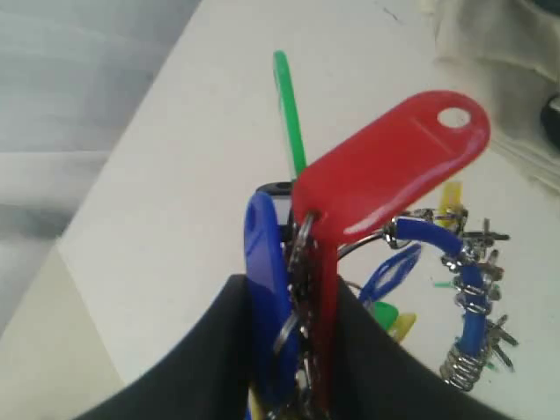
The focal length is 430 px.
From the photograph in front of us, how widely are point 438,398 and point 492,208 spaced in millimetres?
388

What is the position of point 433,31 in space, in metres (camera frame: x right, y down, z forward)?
(0.154, -0.180, 0.432)

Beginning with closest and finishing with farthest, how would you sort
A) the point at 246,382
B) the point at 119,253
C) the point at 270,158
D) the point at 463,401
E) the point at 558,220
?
1. the point at 463,401
2. the point at 246,382
3. the point at 558,220
4. the point at 270,158
5. the point at 119,253

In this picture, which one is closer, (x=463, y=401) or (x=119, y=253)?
(x=463, y=401)

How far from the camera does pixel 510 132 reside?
38.1 cm

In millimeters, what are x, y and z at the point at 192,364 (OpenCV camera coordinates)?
(-15, 26, 76)

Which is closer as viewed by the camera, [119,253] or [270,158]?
[270,158]

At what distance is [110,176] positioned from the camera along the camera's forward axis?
0.774 m

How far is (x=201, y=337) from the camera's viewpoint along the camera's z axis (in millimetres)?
85

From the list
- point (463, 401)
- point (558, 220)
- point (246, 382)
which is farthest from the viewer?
point (558, 220)

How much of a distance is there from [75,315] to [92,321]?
48 mm

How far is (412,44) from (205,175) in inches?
13.07

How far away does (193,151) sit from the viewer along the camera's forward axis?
0.644 metres

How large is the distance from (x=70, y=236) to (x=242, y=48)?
53.8cm

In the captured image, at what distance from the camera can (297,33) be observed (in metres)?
0.525

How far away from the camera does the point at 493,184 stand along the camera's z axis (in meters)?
0.408

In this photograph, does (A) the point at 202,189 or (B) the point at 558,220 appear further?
(A) the point at 202,189

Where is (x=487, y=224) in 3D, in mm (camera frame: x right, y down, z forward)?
(194, 13, 410)

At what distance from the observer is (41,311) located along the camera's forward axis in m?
0.898

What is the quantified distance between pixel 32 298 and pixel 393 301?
0.781m

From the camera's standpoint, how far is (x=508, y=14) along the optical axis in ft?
1.286

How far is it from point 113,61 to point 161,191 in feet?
0.700

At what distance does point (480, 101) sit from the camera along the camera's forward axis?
0.408 meters
